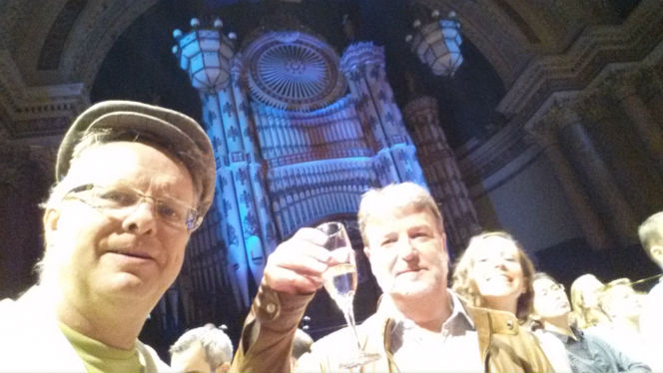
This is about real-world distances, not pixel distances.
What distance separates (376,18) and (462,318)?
11343 mm

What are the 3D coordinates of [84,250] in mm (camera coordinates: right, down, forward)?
(-553, 144, 949)

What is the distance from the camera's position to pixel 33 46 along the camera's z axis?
600cm

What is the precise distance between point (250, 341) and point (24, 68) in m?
6.71

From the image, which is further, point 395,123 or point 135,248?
point 395,123

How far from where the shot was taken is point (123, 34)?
30.0 feet

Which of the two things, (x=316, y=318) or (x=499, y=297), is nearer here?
(x=499, y=297)

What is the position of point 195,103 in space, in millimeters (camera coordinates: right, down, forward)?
(-3199, -1957, 9953)

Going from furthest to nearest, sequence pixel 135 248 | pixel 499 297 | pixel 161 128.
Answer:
pixel 499 297 → pixel 161 128 → pixel 135 248

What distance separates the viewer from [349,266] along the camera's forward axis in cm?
108

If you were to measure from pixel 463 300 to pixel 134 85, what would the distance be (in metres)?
9.45

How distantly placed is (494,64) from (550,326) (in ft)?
24.6

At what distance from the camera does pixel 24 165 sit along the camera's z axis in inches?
223

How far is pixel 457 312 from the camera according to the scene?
1.54m

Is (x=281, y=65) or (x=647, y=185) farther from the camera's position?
(x=281, y=65)

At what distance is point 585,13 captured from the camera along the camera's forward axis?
7656mm

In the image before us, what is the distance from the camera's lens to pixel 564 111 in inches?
307

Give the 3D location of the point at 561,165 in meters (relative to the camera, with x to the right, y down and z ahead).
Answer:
(4.32, -0.40, 7.95)

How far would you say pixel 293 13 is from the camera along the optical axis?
11.2m

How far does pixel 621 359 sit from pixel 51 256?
271 centimetres

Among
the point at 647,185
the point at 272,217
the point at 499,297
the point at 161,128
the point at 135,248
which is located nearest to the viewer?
the point at 135,248

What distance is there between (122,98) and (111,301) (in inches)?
361

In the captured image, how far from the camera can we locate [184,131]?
1278 millimetres
